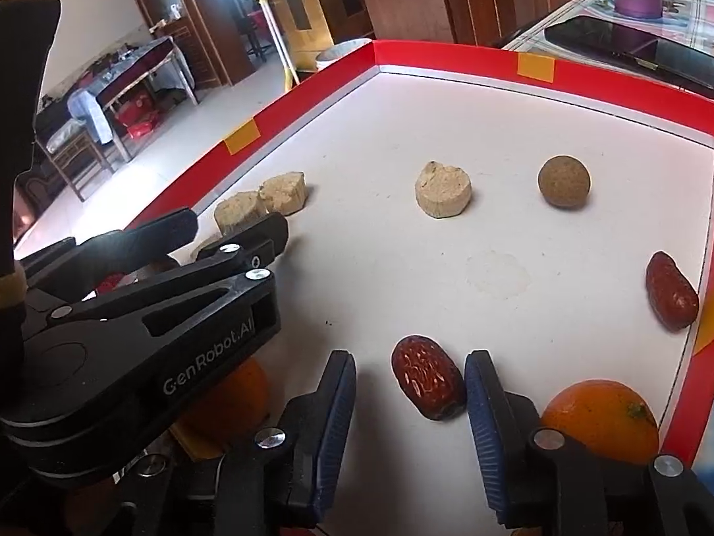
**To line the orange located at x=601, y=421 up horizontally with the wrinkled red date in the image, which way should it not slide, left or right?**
Right

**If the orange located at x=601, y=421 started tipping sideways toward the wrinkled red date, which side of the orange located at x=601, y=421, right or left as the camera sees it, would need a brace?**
Left

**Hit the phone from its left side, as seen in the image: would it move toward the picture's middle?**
No

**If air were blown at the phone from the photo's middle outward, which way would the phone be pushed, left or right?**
Right

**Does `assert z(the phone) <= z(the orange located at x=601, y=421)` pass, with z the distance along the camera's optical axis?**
No

